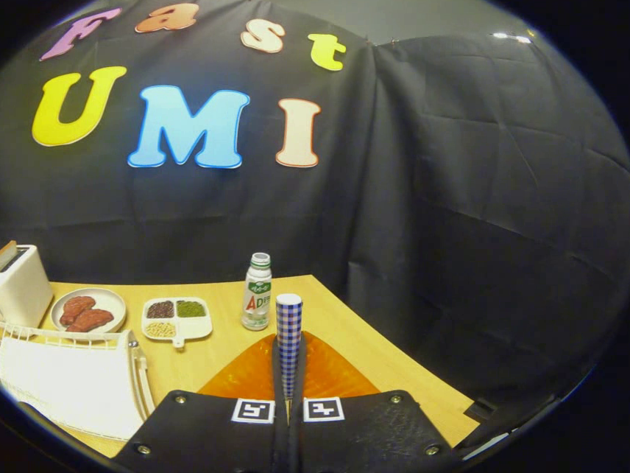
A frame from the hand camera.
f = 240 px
In camera coordinates, the small drink bottle at x=257, y=293 has a depth of 450 millimeters.
The light wooden table at x=347, y=327 sits 563 millimeters from the camera.
In camera coordinates, point x=451, y=309 has a depth of 716 millimeters.
Of point x=377, y=371 and point x=486, y=284, the more distant from the viewpoint is point x=486, y=284.
Relative to the camera, point x=411, y=202 sits at a depth of 838 millimeters.
The camera's distance to point x=422, y=222 comes out to 810 millimeters.
The distance of the light wooden table at x=347, y=327 from the small drink bottle at x=257, y=293 is about 262 millimeters.
The depth at point x=216, y=101 is 587 millimeters.
